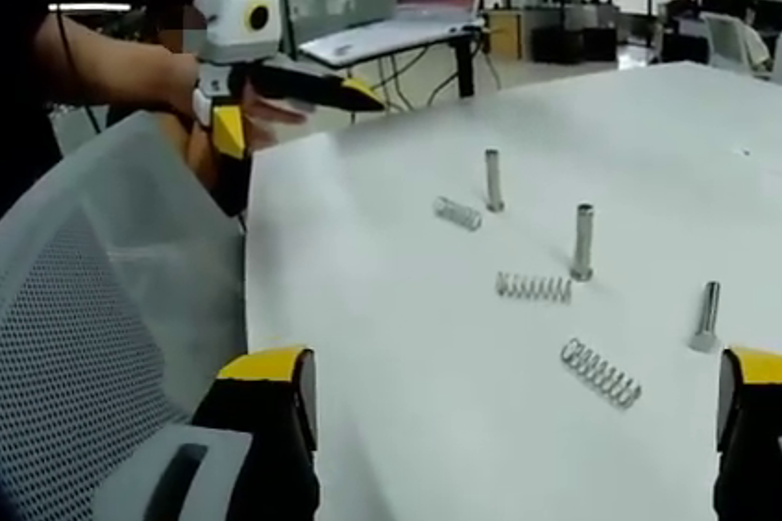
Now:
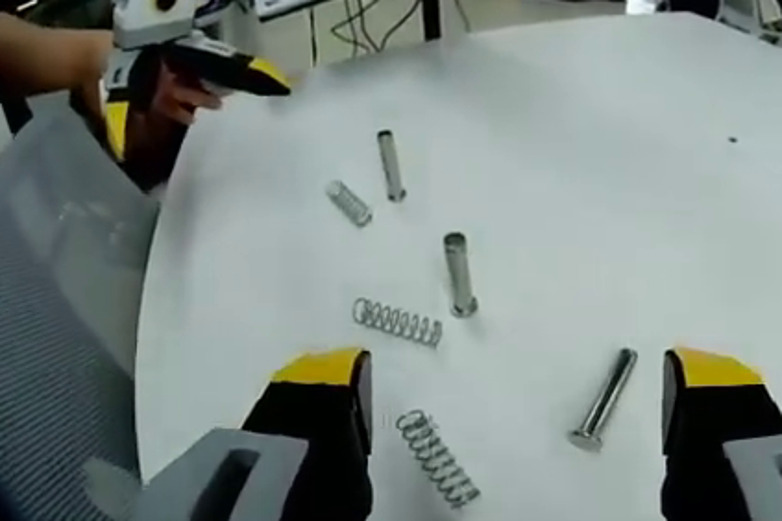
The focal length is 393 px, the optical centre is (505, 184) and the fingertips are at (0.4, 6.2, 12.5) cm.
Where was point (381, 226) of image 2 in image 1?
[489, 229]
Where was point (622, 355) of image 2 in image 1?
[708, 288]
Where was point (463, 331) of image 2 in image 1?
[584, 292]
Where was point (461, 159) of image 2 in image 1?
[537, 181]
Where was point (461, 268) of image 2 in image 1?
[587, 234]
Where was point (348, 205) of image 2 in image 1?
[458, 215]
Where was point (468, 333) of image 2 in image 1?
[588, 293]
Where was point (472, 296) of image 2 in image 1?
[589, 264]
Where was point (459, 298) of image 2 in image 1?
[581, 264]
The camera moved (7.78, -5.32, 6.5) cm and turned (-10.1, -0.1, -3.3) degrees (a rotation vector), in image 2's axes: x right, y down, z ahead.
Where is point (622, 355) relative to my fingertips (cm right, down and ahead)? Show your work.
In image 1: (708, 288)
Lens distortion: significant, but it mostly cancels in the depth
Without the rotation = (708, 288) rotated by (10.1, 0.1, 3.3) degrees = (698, 228)
Shift in y = 228 - 355 = -127 px
Pixels from centre = 228 - 184 = 44 px
Depth = (focal length * move down - pixels from centre * move ahead) / shift = (393 * (-5.32) - 44 * 6.5) / (-127) = (-2090.76 - 286) / (-127) = -2376.76 / (-127) = 18.7 cm
Right of the camera ~ 6.2 cm
Down from the camera ~ 9.1 cm
Offset = (right, down, depth) - fingertips = (6.2, 9.1, 18.7) - (0.4, 6.2, 12.5) = (5.8, 2.9, 6.2) cm
Between the fingers? no
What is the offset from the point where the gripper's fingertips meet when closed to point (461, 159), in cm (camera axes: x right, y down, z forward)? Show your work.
In image 1: (537, 181)
Lens distortion: small
Without the rotation = (537, 181) rotated by (10.1, 0.1, 3.3) degrees = (540, 113)
Shift in x = 540 - 461 = 79 px
Pixels from centre = 540 - 505 = 35 px
Depth = (focal length * move right - pixels from centre * move ahead) / shift = (393 * 7.78 - 35 * 6.5) / 79 = (3057.54 - 227.5) / 79 = 2830.04 / 79 = 35.8 cm
Right of the camera = (x - centre x) * depth / focal length = (461 - 505) * 35.8 / 393 = -4.0 cm
Down from the camera = (y - centre y) * depth / focal length = (159 - 184) * 35.8 / 393 = -2.3 cm
Offset = (right, down, depth) - fingertips = (-4.0, -2.3, 35.8) - (0.4, 6.2, 12.5) = (-4.4, -8.5, 23.3) cm
Between the fingers? no
